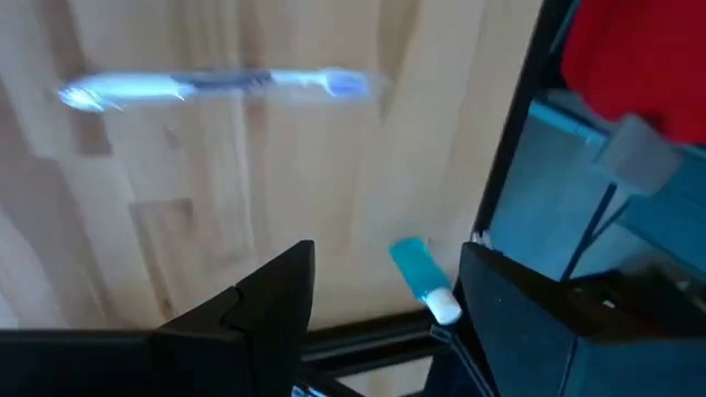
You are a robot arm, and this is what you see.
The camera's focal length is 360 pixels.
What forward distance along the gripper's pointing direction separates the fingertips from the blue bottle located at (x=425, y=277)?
7.1 in

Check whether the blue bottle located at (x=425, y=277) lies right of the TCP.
yes

